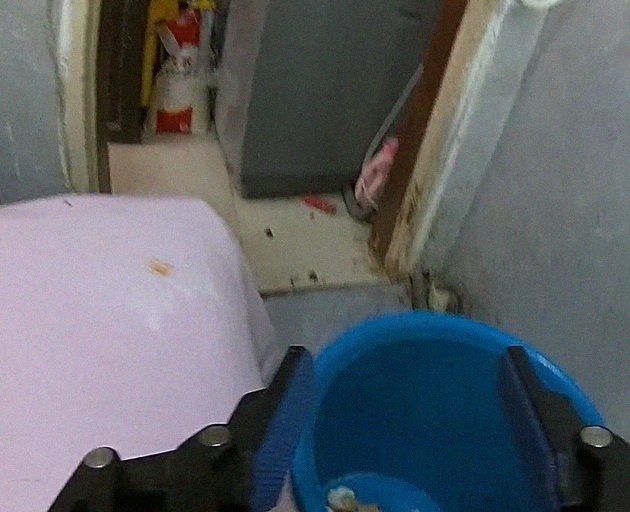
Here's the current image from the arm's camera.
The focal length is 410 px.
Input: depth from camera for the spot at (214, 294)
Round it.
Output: 22 centimeters
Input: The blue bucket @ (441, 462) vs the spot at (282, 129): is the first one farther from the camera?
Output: Nope
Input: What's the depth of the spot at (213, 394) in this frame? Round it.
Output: 17 centimeters
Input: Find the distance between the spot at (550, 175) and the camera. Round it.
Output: 67 centimeters
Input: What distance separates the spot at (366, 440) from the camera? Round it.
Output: 43 centimeters
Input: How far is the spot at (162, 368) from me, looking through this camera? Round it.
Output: 17 centimeters
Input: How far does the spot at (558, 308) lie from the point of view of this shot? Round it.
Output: 67 centimeters
